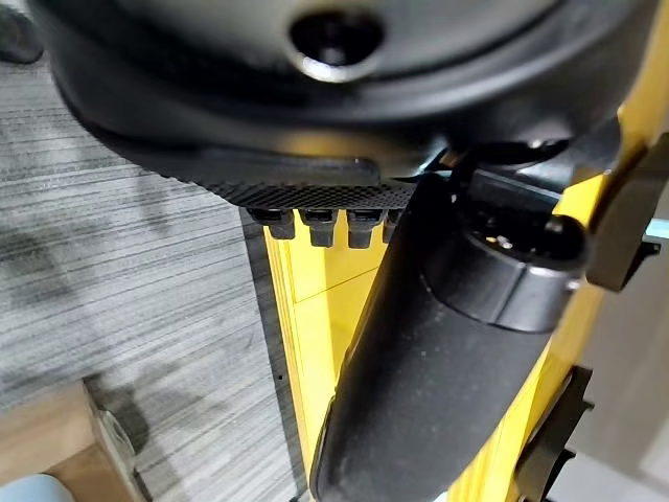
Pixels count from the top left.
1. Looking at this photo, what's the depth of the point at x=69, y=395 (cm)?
Maybe 52.5 centimetres.
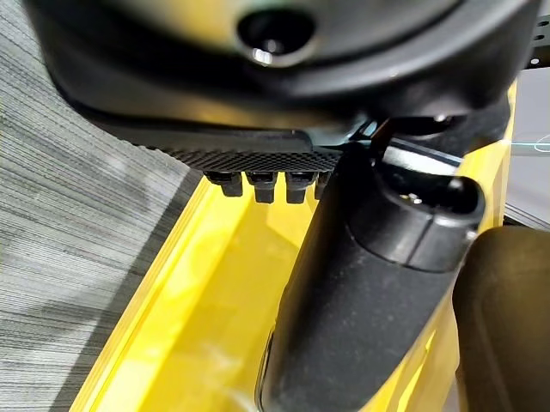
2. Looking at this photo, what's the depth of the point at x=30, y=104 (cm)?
Maybe 44.1 centimetres.
